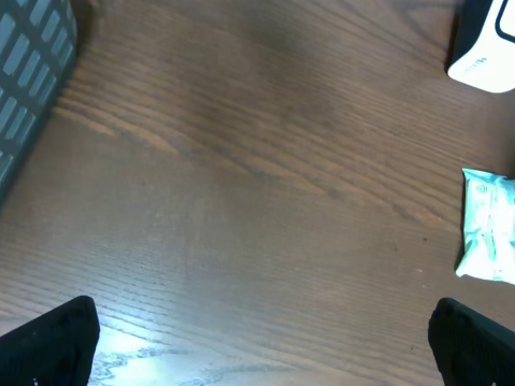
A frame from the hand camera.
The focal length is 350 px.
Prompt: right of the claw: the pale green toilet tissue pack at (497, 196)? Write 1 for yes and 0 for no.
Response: 1

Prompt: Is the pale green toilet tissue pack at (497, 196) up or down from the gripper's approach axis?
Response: It's down in the gripper's frame.

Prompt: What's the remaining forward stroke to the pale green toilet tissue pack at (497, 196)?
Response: About 31.3 centimetres, forward only.

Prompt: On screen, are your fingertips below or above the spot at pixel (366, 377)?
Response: The fingertips appear above the spot at pixel (366, 377) in the photo.

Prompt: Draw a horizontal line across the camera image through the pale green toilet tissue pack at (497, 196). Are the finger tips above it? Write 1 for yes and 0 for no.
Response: 0.

